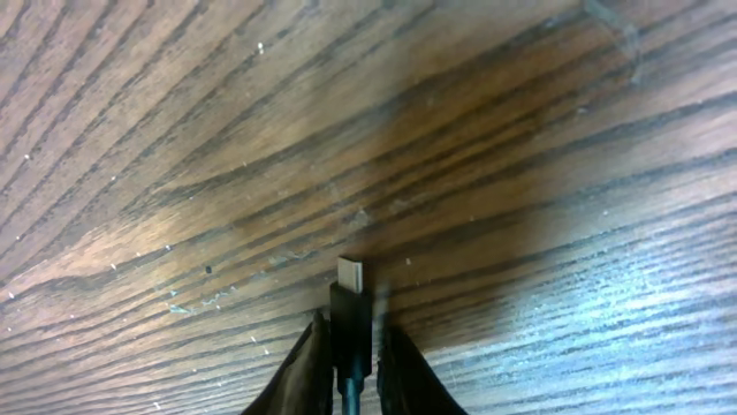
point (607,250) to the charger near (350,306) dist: 6 cm
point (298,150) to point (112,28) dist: 5 cm
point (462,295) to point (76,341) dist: 14 cm
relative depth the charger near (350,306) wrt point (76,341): -4 cm
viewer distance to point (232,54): 8 cm
